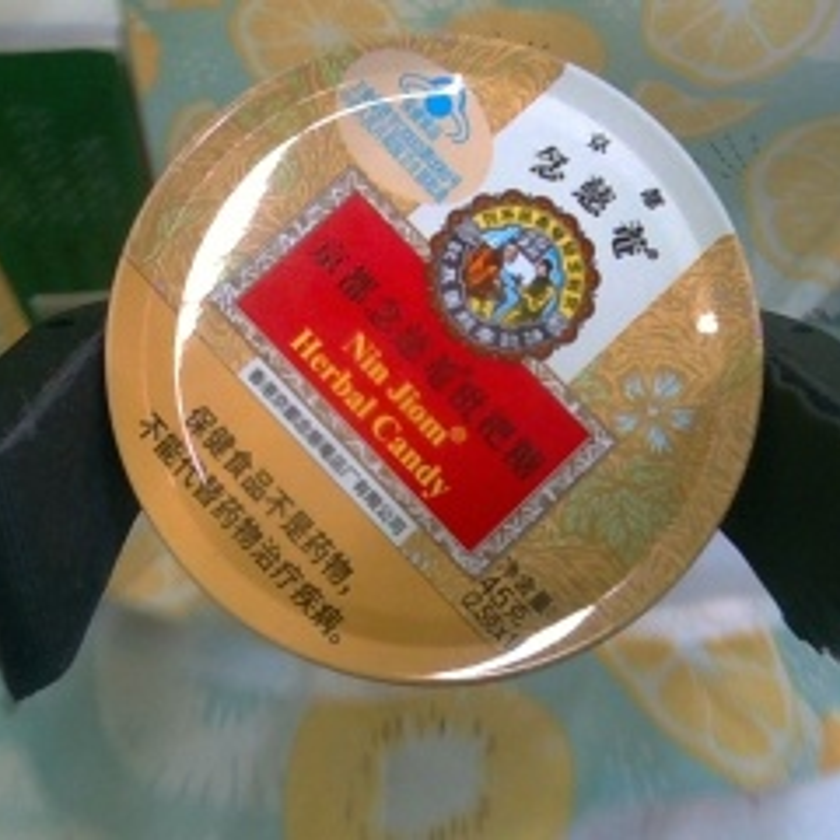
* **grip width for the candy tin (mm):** 61
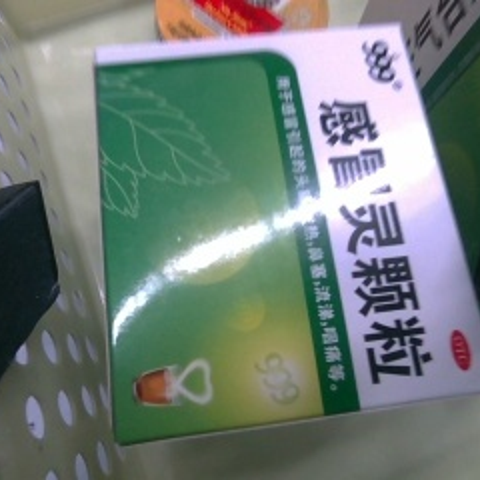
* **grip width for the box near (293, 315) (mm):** 73
